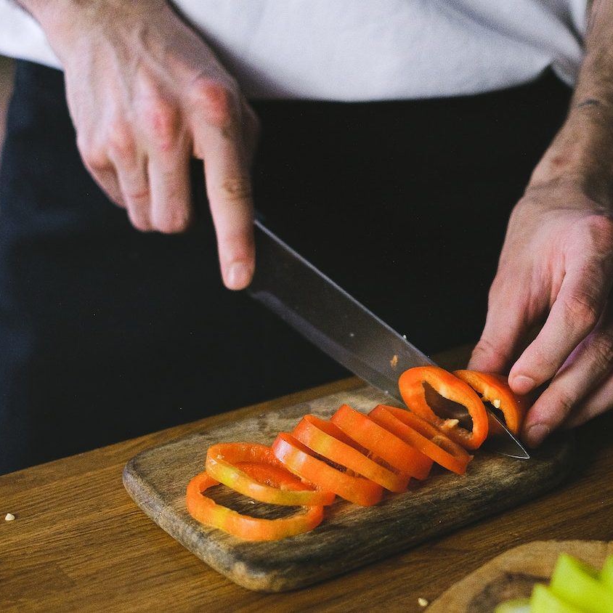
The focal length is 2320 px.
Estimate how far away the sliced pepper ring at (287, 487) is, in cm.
111.0
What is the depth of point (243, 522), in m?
1.090
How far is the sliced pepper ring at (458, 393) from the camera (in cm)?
115.4
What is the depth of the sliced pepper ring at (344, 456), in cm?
110.9
